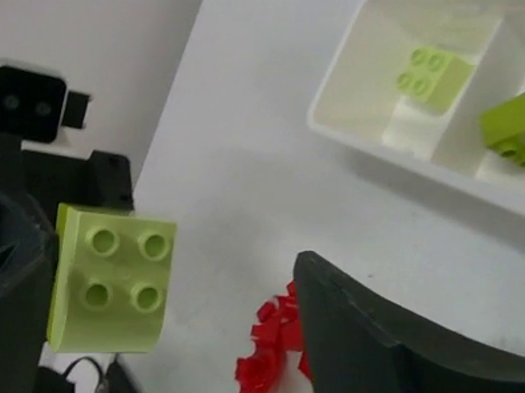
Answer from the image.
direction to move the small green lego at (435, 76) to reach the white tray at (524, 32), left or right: right
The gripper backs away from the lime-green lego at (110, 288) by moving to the right.
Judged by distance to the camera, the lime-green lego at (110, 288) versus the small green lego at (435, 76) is closer.
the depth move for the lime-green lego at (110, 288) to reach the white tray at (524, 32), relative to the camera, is farther
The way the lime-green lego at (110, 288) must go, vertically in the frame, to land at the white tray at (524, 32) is up.
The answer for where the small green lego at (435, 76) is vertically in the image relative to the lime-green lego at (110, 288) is up.
